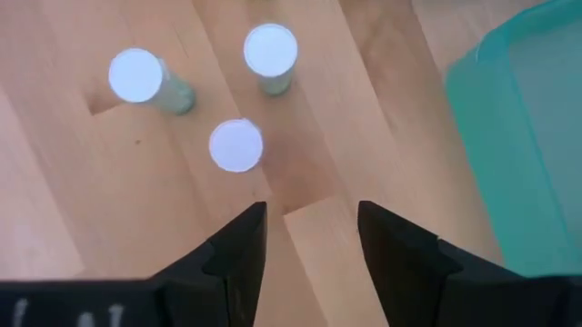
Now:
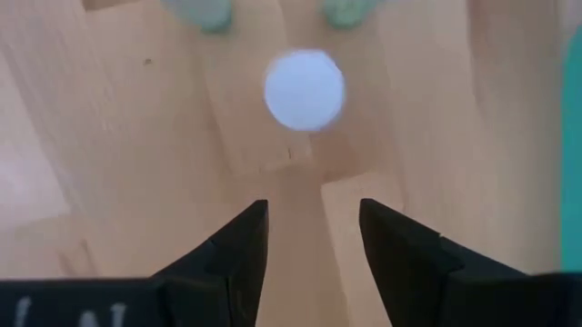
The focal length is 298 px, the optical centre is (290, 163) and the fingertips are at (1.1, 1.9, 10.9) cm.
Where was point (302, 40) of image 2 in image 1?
[248, 109]
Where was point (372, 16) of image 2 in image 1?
[295, 83]
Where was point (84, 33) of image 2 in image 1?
[91, 129]
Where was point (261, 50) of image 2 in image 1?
[219, 121]
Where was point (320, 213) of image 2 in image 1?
[287, 239]
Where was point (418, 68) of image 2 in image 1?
[340, 114]
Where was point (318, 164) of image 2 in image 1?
[278, 200]
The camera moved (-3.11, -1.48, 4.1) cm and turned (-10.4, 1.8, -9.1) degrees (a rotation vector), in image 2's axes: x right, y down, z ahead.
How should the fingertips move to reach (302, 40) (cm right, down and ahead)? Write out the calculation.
Same point in image 1: (248, 109)
Lens distortion: small
Without the rotation = (248, 109) rotated by (10.4, -1.8, 9.1) degrees = (250, 43)
Disparity in x = 250 - 302 = -52 px
Pixels from centre = 250 - 290 = -40 px
Depth = (focal length · move right - pixels from centre · move ahead) / disparity = (298 · (-3.11) - (-40) · 4.1) / (-52) = (-926.78 - (-164)) / (-52) = -762.78 / (-52) = 14.7 cm
Right of the camera = (x - centre x) · depth / focal length = (302 - 290) · 14.7 / 298 = 0.6 cm
Down from the camera = (y - centre y) · depth / focal length = (40 - 163) · 14.7 / 298 = -6.1 cm
Offset = (right, down, depth) - fingertips = (0.6, -6.1, 14.7) - (1.1, 1.9, 10.9) = (-0.5, -8.0, 3.8) cm
Between the fingers? no
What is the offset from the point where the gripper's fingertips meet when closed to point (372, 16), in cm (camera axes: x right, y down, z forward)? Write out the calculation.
Same point in image 1: (295, 83)
Lens distortion: small
Without the rotation = (295, 83) rotated by (10.4, -1.8, 9.1) degrees = (304, 23)
Disparity in x = 304 - 372 = -68 px
Pixels from centre = 304 - 290 = 14 px
Depth = (focal length · move right - pixels from centre · move ahead) / disparity = (298 · (-3.11) - 14 · 4.1) / (-68) = (-926.78 - 57.4) / (-68) = -984.18 / (-68) = 14.5 cm
Right of the camera = (x - centre x) · depth / focal length = (372 - 290) · 14.5 / 298 = 4.0 cm
Down from the camera = (y - centre y) · depth / focal length = (16 - 163) · 14.5 / 298 = -7.2 cm
Offset = (right, down, depth) - fingertips = (4.0, -7.2, 14.5) - (1.1, 1.9, 10.9) = (2.9, -9.1, 3.6) cm
Between the fingers? no
